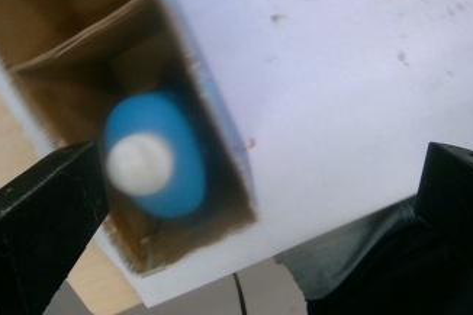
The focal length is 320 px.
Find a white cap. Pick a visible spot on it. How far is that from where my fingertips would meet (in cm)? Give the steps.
Where the fingertips would meet: pixel (256, 161), depth ≈ 11.4 cm
White cap: pixel (140, 157), depth ≈ 15.7 cm
Forward = object depth - fingertip depth = 15.7 - 11.4 = 4.3 cm
Right of the fingertips ≈ -5.4 cm
Down from the fingertips ≈ 0.1 cm
Distance = √(forward² + right² + down²) = √(4.3² + (-5.4)² + 0.1²) = 6.9 cm
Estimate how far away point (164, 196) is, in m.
0.189
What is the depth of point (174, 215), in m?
0.206
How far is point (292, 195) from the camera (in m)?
0.377
